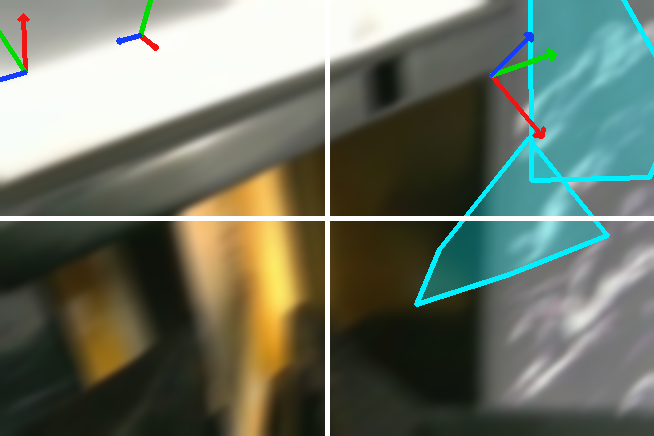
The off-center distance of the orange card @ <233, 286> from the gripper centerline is 3 mm left.
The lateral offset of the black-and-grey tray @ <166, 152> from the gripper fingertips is 6 mm left.
